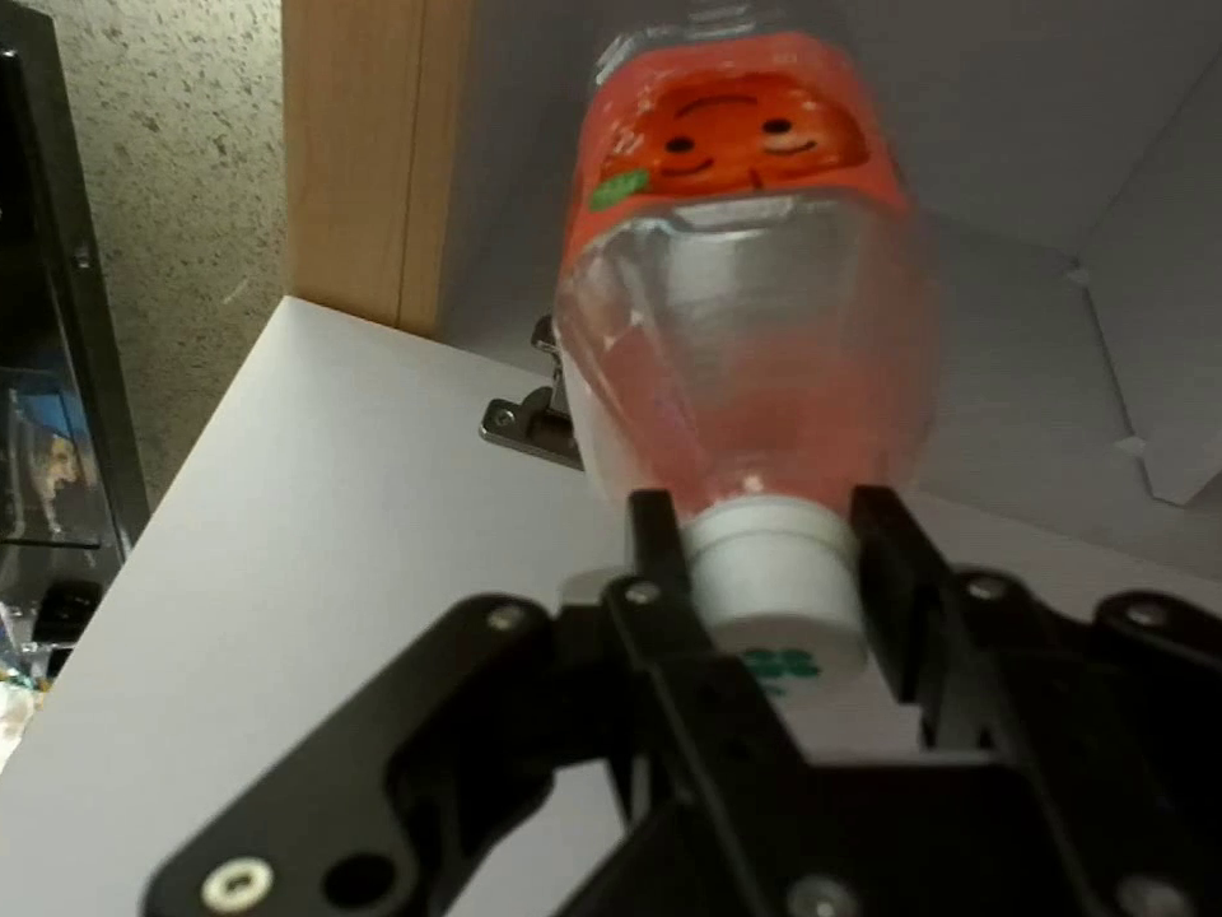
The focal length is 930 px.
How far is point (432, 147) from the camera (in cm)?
35.7
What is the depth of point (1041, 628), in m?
0.12
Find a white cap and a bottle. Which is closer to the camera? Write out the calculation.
White cap: pixel (772, 549), depth ≈ 15.1 cm
Bottle: pixel (742, 301), depth ≈ 17.9 cm
Depths: 15.1 < 17.9
Closer to the camera: white cap
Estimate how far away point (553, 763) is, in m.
0.12
